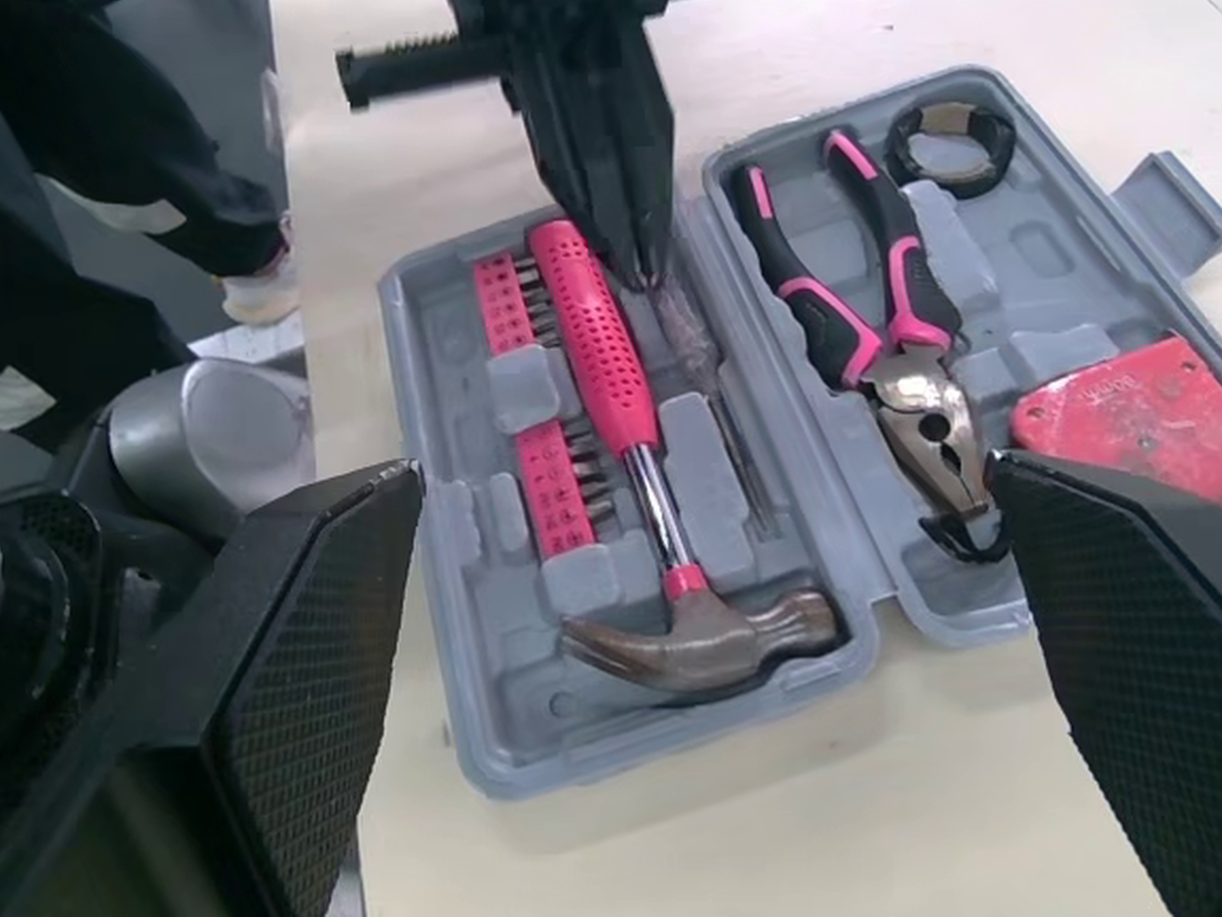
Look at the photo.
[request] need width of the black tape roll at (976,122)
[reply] 4.3 cm
